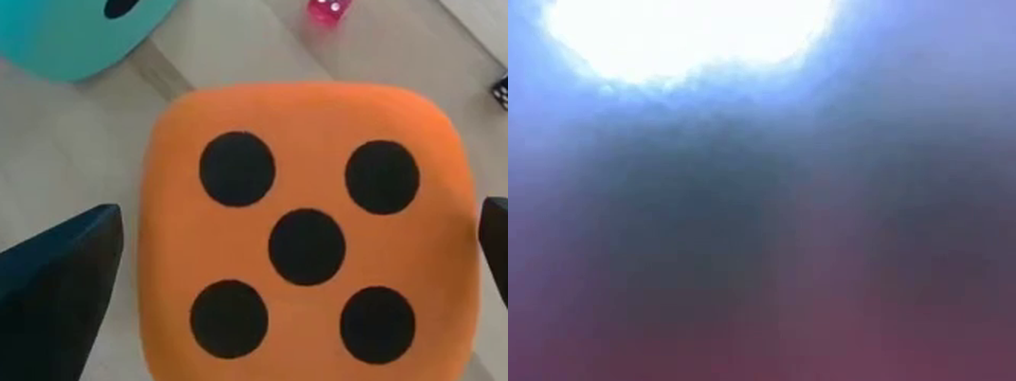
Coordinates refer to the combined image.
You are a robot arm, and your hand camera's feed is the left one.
For the next grasp on the tiny red die located at 330,2, shift left or shift right?
right
The gripper tips — how far from the orange-red die located at 306,247?
0.4 centimeters
How far from the camera would you say the tiny red die located at 330,2 is?
18.6 centimeters
